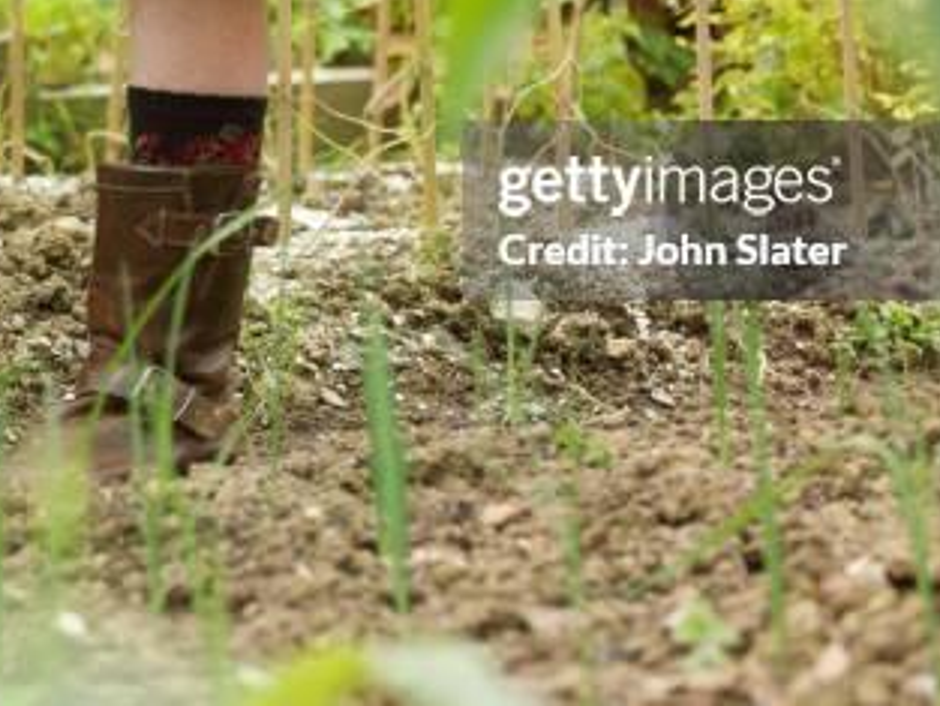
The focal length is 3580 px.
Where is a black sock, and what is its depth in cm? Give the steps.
Pixel: (193, 127)
Opposite edges: (133, 121), (262, 133)
Span in the image = √((262 - 133)² + (133 - 121)²) = 130 px
Real span ≈ 11.1 cm
Depth = focal length × real span / span in the image = 3580 × 11.1 / 130 = 305.7 cm
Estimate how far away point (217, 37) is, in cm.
306.9
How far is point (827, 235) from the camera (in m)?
3.732
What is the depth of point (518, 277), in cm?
361.4
